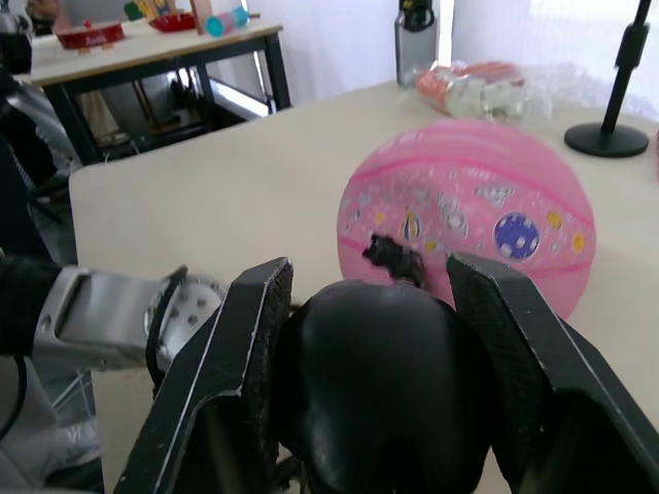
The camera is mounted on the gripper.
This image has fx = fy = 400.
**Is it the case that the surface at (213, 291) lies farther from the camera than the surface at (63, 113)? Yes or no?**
No.

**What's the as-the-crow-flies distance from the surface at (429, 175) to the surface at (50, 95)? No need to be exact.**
My estimate is 1.41 meters.

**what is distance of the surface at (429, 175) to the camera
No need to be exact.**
Maybe 0.23 meters.

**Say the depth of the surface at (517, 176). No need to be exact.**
The camera is 0.23 meters from the surface at (517, 176).

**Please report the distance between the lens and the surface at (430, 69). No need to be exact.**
About 0.74 meters.

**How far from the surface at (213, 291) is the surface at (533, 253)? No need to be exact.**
Estimated: 0.20 meters.

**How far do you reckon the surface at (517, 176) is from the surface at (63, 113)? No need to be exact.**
Roughly 1.45 meters.

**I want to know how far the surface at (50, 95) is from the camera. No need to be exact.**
I'd say 1.21 meters.

